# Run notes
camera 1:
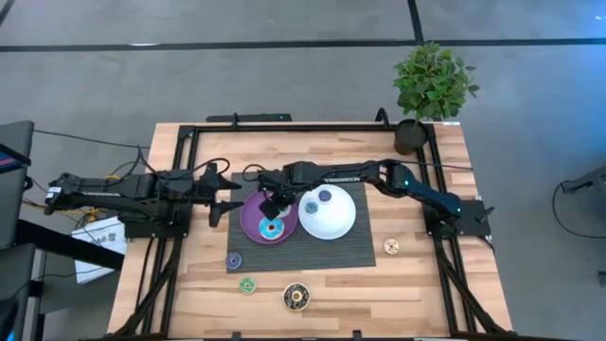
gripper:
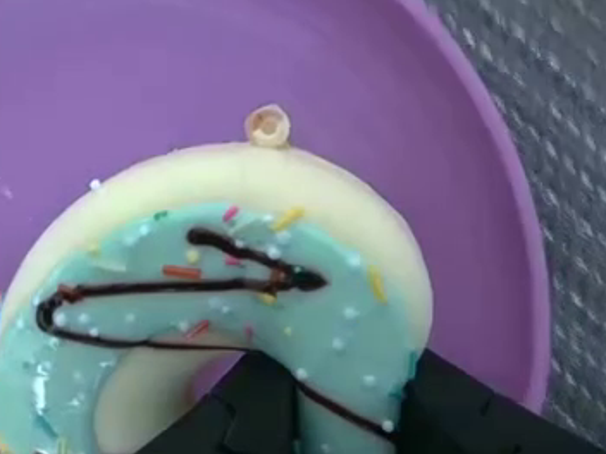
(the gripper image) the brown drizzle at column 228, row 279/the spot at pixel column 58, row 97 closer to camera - The brown drizzle at column 228, row 279
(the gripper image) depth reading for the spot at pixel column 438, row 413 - 70 millimetres
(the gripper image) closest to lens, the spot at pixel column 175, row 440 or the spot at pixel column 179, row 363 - The spot at pixel column 175, row 440
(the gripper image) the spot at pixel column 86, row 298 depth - 81 millimetres
